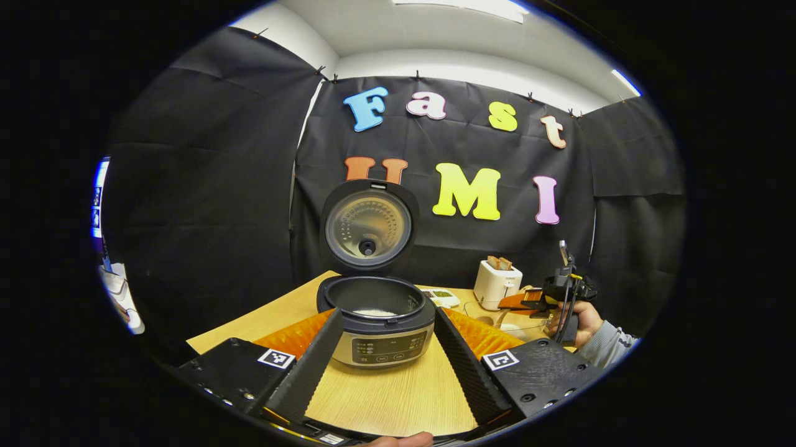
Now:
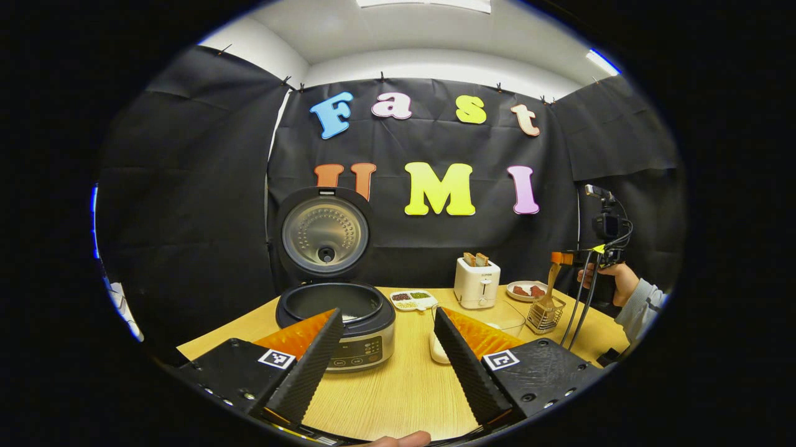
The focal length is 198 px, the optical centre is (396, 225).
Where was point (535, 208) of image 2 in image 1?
[555, 219]
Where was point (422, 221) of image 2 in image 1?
[449, 221]
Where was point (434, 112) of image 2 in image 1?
[467, 115]
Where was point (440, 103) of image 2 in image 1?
[474, 107]
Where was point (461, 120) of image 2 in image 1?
[493, 126]
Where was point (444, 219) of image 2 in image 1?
[470, 222]
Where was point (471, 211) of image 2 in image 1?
[496, 216]
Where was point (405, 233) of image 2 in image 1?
[432, 232]
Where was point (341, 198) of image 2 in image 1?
[391, 193]
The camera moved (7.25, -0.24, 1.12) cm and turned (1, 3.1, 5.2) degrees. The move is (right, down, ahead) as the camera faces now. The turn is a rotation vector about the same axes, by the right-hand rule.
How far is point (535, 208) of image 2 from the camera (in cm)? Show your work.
In image 1: (555, 219)
Lens distortion: too large to triangulate
Depth by eye: about 79.3 cm
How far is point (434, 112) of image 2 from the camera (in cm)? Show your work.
In image 1: (467, 115)
Lens distortion: too large to triangulate
Depth by eye: about 85.9 cm
